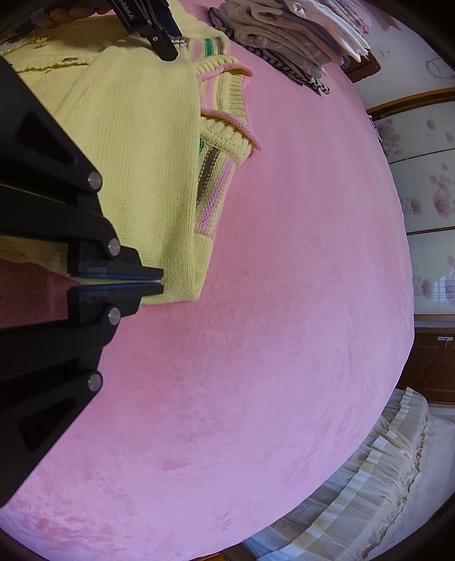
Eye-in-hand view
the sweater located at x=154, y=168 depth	0.11m
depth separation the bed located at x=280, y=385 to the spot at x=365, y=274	0.12m
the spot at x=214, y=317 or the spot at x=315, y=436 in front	the spot at x=214, y=317
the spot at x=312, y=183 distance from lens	0.21m
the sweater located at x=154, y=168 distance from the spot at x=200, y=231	0.05m
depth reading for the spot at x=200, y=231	0.12m
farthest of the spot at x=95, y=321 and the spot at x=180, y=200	the spot at x=180, y=200
